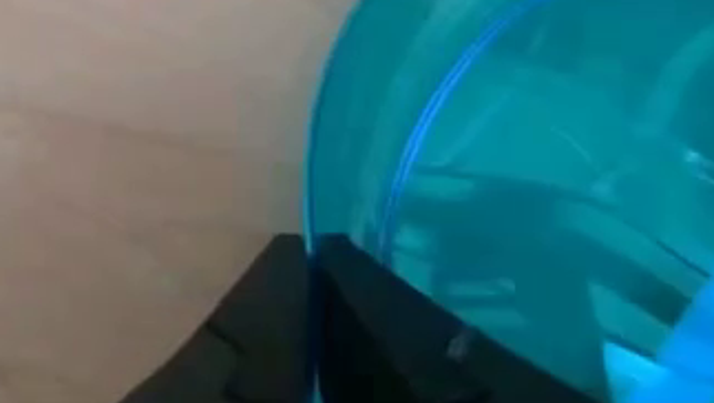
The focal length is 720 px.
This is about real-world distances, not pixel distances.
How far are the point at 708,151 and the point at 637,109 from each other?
1.5 cm

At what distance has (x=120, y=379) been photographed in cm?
10.8

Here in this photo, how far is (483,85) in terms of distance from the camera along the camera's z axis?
123 millimetres

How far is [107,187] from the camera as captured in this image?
10.6 centimetres

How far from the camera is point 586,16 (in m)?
0.126

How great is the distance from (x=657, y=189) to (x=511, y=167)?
0.026m

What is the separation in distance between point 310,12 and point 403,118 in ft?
0.076

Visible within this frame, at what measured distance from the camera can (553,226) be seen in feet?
0.414

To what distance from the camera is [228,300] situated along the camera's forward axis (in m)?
0.081

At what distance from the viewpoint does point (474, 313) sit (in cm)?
12.3

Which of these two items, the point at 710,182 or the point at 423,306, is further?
the point at 710,182

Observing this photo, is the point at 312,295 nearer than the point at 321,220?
Yes

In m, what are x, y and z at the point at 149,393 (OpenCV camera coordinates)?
(-0.018, 0.016, 0.060)

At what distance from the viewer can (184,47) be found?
109 millimetres

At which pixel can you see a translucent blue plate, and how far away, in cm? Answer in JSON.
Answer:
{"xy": [631, 116], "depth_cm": 12.9}

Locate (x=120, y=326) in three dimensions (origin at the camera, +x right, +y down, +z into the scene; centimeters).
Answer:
(-3.6, 1.9, 10.8)

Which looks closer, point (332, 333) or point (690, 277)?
point (332, 333)

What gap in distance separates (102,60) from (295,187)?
0.037 m
